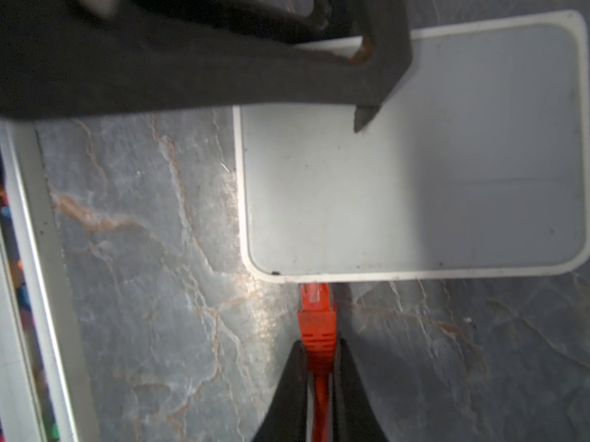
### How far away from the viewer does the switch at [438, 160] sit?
71 millimetres.

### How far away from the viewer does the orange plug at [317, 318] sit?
86 millimetres.

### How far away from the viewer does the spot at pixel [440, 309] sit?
91 millimetres.

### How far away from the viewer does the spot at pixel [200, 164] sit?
108 millimetres.

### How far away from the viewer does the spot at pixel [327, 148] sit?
77 millimetres.

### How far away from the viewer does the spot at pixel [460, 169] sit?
70 millimetres.

